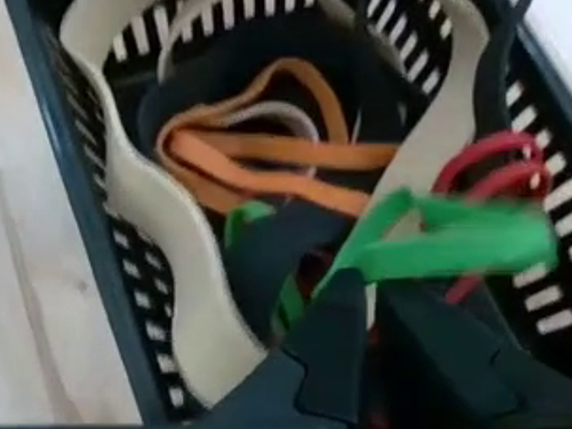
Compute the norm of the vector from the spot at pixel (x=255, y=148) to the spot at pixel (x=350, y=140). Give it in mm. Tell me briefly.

Roughly 29 mm in a straight line.

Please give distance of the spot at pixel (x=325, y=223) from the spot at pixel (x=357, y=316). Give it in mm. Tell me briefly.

Roughly 60 mm.

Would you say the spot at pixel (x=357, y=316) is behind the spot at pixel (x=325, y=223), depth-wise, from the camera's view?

No.

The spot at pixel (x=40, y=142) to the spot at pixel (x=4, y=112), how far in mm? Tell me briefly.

~15 mm

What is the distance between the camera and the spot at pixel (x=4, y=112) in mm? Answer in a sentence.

It's 182 mm away.

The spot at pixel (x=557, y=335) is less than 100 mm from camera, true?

No.

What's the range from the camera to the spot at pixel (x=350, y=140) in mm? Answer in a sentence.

It's roughly 174 mm from the lens.

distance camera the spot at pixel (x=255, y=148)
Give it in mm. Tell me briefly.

About 162 mm.

